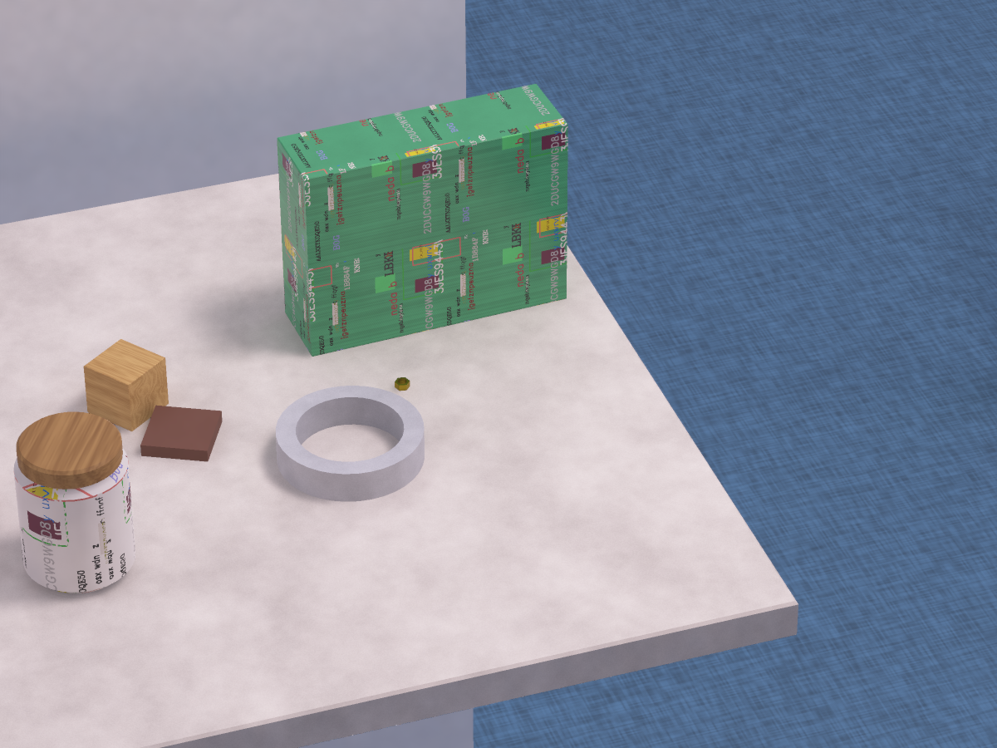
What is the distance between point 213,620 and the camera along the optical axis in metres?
2.37

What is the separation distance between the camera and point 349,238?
2569 mm

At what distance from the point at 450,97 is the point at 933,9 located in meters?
2.02

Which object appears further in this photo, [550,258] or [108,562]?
[550,258]

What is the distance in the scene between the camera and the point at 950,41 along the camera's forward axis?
4797 millimetres

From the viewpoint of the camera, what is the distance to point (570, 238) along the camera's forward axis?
4.41m

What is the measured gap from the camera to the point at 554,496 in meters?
2.48

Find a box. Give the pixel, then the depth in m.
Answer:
[424, 218], 2.584 m

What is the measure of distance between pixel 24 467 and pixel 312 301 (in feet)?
1.05

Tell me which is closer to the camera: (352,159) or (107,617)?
(107,617)

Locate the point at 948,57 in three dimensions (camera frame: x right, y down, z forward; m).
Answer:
(0.599, -0.421, 4.763)

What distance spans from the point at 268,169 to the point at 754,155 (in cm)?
170.5

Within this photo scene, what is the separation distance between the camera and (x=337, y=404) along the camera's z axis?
253.6 cm

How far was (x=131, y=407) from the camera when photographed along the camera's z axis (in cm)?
253.1

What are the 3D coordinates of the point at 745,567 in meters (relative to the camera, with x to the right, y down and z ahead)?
(0.167, 0.130, 2.415)

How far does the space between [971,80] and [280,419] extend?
237.3 centimetres

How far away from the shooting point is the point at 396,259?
259.5 centimetres

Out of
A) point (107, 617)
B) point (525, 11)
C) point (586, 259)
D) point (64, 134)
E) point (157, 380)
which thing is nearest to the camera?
point (107, 617)
